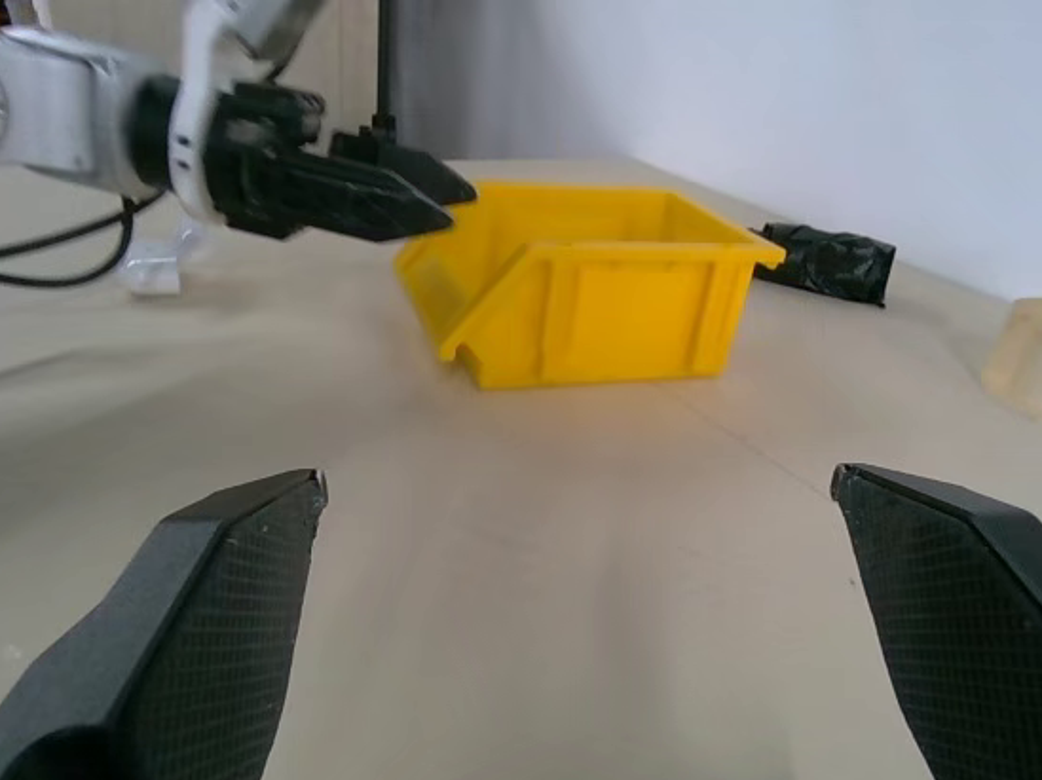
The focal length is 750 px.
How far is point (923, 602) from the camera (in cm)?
8.0
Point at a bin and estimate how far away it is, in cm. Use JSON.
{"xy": [553, 285], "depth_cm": 36.8}
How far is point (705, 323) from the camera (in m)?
0.421
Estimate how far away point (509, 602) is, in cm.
27.6
